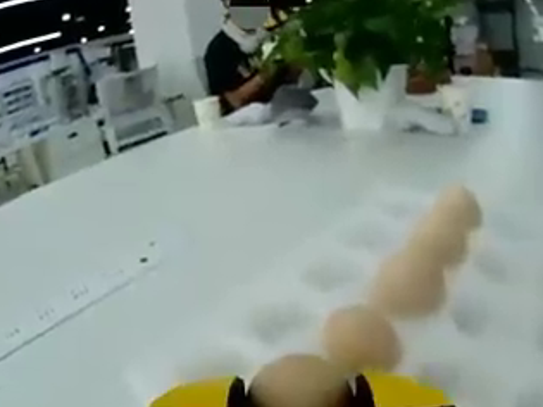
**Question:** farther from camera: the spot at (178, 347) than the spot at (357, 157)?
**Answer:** No.

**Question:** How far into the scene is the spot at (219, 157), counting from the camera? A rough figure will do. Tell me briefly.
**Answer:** Roughly 69 centimeters.

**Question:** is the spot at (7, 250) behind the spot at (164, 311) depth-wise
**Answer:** Yes.

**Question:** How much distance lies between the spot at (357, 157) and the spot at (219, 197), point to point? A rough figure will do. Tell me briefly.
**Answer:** Roughly 22 centimeters in a straight line.

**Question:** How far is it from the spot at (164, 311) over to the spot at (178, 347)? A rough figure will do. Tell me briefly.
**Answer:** approx 9 centimeters

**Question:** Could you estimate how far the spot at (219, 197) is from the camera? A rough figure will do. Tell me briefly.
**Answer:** Close to 49 centimeters.

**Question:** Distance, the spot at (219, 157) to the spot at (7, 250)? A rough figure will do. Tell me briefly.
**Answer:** Approximately 42 centimeters.

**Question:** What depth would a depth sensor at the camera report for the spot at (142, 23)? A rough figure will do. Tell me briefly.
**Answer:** 328 centimeters.

